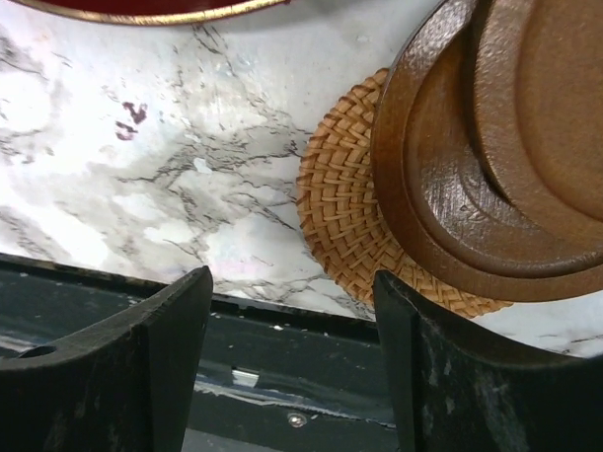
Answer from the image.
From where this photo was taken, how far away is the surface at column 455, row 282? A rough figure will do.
Approximately 5 in.
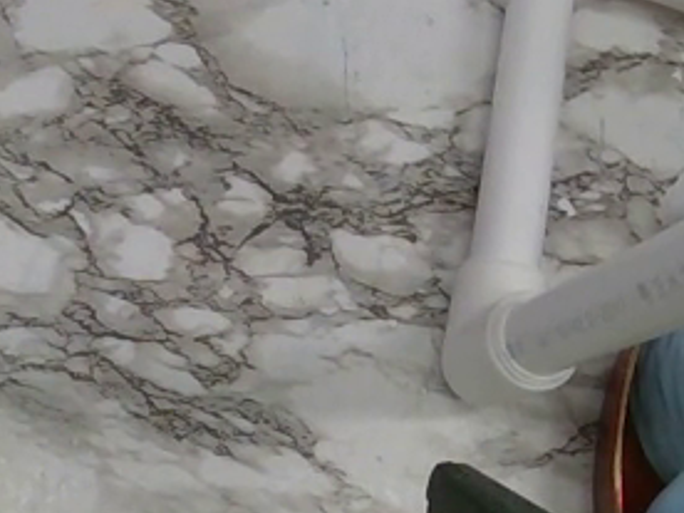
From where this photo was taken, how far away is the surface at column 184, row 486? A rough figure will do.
Approximately 13 in.
